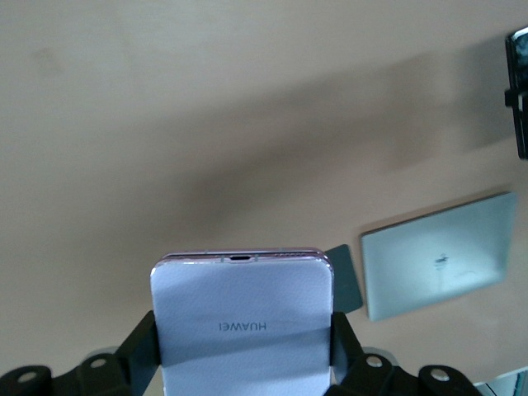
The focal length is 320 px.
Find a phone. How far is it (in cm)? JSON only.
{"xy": [242, 315], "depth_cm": 13.0}
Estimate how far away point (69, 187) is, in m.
0.45
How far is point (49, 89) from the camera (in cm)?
39.4
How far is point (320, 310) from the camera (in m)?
0.13
